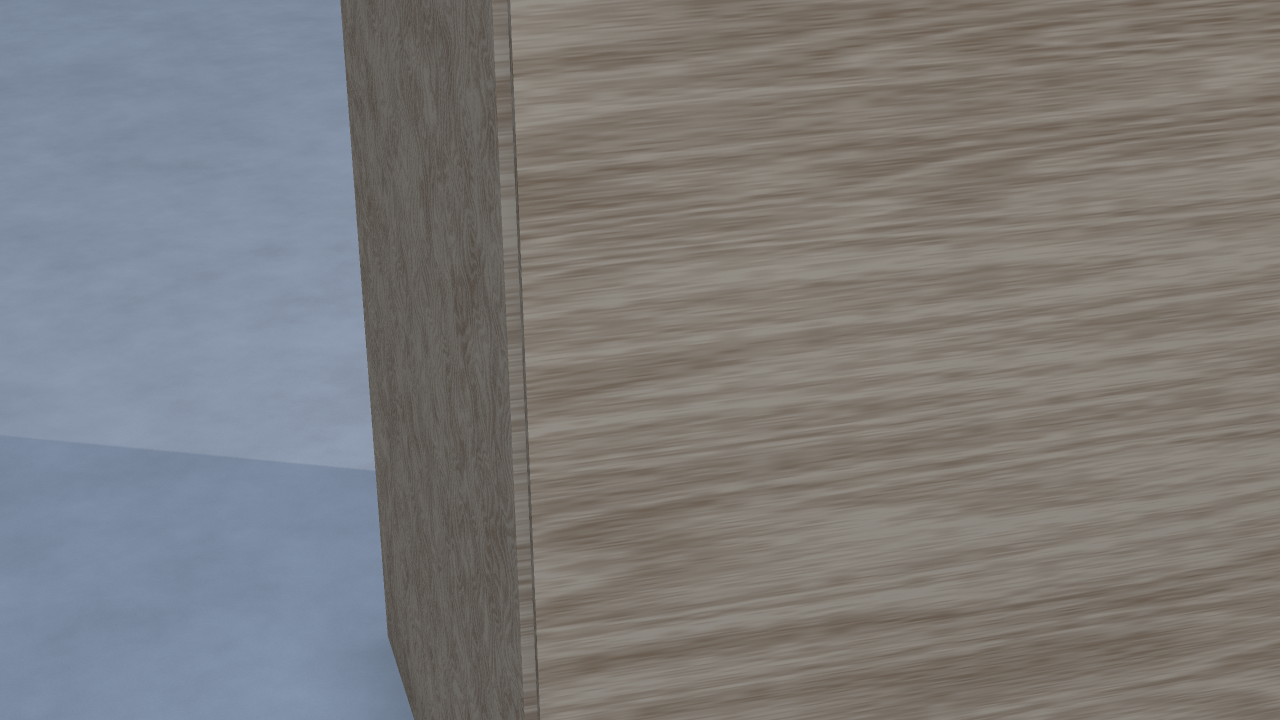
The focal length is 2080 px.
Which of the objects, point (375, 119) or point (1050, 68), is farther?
point (375, 119)

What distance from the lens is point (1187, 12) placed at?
1.776 feet

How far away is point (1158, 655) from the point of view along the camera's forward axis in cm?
62.1

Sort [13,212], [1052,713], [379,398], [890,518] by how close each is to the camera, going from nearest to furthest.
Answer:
1. [890,518]
2. [1052,713]
3. [379,398]
4. [13,212]

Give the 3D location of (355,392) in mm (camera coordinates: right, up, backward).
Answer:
(-155, -18, -1136)

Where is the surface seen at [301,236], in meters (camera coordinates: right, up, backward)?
(-0.222, 0.081, -1.367)

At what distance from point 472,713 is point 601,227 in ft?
0.711

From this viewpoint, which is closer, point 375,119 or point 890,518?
point 890,518

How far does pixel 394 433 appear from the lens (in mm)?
787

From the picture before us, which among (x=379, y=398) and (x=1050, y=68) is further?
(x=379, y=398)

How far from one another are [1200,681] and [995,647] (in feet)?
0.238

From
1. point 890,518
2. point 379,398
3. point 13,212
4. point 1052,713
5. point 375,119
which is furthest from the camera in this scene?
point 13,212

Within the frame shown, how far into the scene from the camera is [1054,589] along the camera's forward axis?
60.2 centimetres

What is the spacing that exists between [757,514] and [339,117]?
110.6 cm

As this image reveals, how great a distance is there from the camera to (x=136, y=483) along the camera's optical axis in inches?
40.87

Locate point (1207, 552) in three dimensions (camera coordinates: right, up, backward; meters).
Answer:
(0.167, -0.057, -0.611)

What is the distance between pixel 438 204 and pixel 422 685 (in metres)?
0.252

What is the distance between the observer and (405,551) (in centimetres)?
79.8

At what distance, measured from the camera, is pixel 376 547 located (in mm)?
973

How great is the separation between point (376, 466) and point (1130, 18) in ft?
1.384

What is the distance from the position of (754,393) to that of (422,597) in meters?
0.253

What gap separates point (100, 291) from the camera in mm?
1281

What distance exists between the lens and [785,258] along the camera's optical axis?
0.538m
